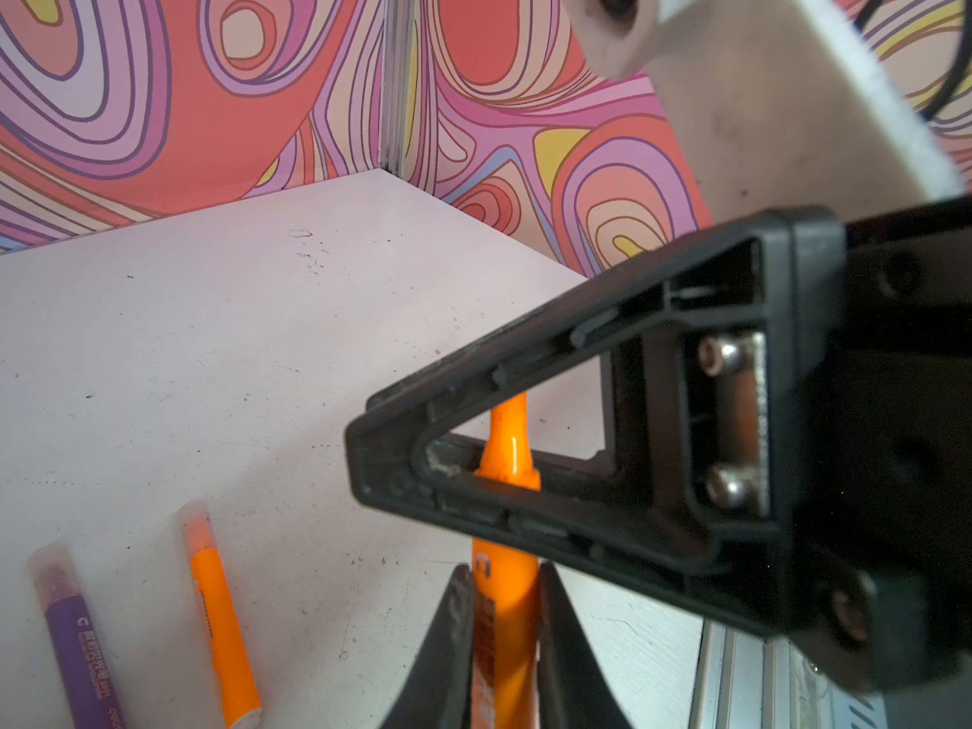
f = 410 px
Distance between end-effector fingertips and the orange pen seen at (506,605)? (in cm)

1.0

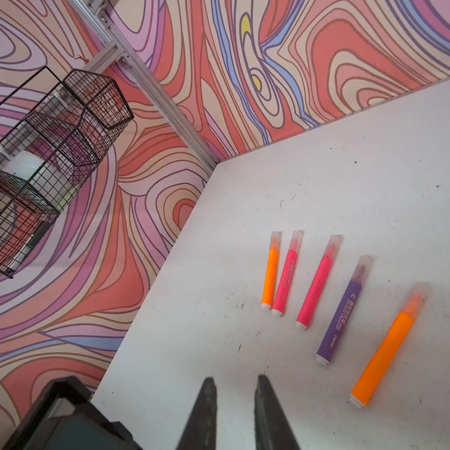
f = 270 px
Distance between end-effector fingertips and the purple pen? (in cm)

26.0

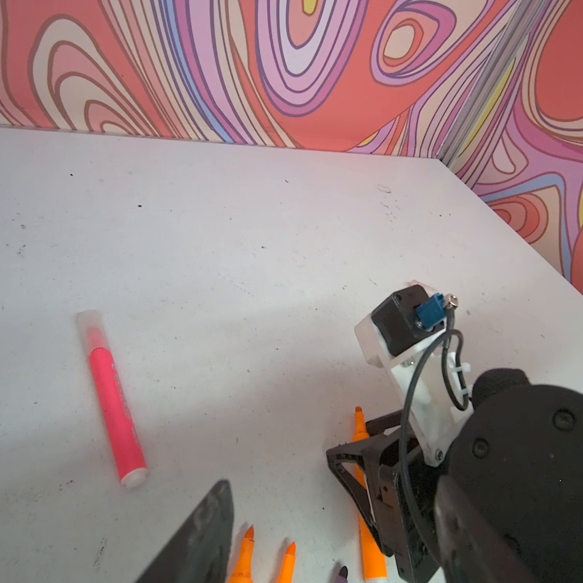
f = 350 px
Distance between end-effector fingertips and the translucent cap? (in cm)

26.7

